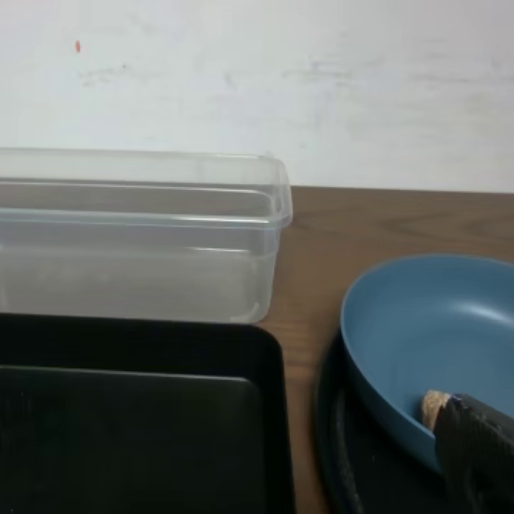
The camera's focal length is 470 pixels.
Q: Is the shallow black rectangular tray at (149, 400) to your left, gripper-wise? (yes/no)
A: Yes.
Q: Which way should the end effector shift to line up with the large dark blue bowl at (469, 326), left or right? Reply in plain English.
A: Easy: right.
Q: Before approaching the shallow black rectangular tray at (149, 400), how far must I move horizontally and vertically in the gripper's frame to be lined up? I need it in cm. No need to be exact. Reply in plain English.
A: The in-plane displacement from the gripper axis to the shallow black rectangular tray at (149, 400) amounts to 5 centimetres to the left and 14 centimetres down.
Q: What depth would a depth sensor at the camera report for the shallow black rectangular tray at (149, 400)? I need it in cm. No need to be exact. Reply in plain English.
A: The camera is 30 centimetres from the shallow black rectangular tray at (149, 400).
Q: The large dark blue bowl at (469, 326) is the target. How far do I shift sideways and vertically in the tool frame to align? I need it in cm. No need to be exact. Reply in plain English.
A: The sideways and vertical offset from the gripper's axis to the large dark blue bowl at (469, 326) is 19 centimetres to the right and 13 centimetres down.
